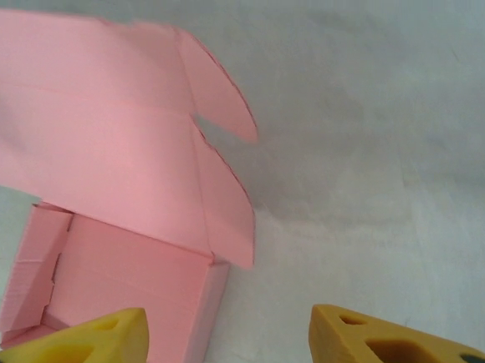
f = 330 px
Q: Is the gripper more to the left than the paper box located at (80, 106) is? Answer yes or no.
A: no
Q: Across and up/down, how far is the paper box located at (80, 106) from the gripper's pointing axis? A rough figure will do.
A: left 7 cm, up 4 cm
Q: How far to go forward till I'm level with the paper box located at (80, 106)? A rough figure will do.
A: ~9 cm
